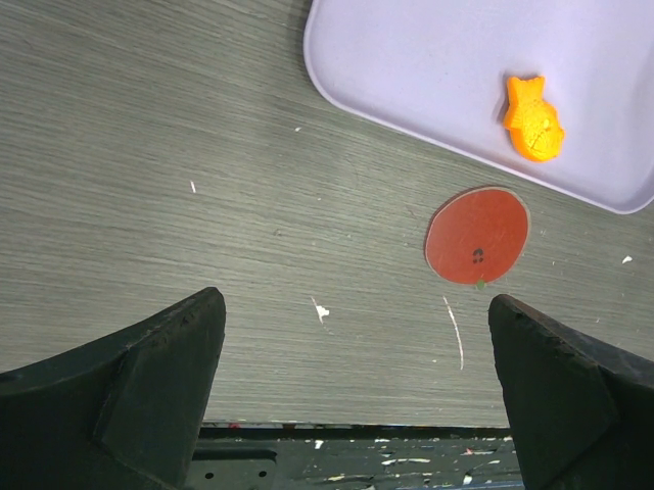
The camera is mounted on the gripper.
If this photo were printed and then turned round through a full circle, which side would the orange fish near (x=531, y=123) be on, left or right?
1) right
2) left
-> 1
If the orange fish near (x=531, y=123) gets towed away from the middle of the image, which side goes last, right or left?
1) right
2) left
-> 2
